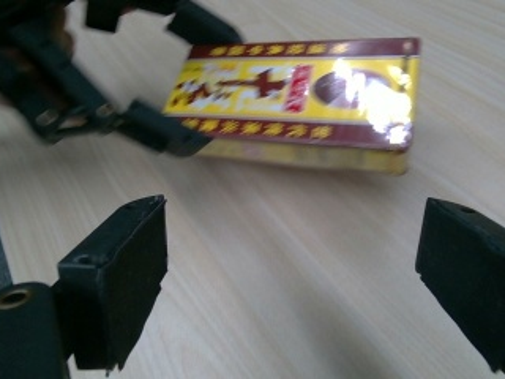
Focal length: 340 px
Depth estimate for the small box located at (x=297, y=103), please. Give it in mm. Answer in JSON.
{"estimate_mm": 156}
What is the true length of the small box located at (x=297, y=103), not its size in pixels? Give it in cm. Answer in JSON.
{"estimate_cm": 11.8}
